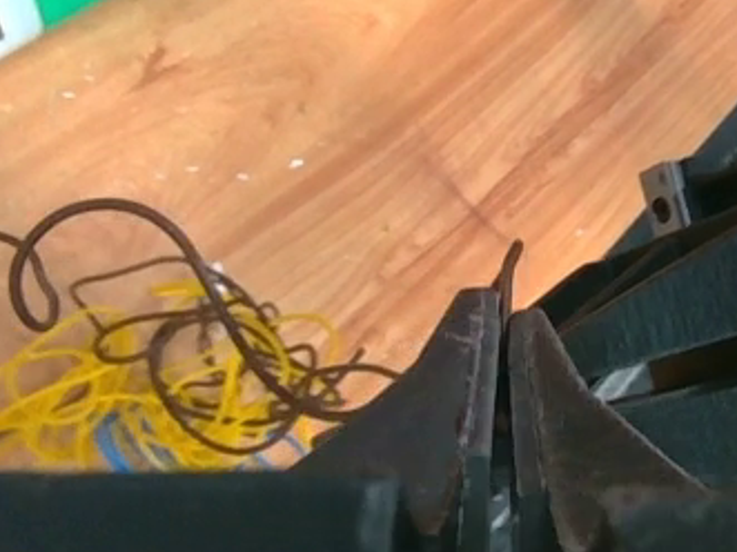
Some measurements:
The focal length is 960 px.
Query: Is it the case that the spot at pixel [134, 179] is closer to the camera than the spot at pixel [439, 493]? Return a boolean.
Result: False
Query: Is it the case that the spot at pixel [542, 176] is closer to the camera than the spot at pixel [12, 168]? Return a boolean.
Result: False
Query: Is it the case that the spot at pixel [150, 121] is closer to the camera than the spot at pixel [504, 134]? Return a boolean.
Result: True
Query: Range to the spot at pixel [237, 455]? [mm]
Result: 356 millimeters.
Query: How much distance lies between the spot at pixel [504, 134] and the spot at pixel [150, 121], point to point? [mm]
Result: 183 millimeters.
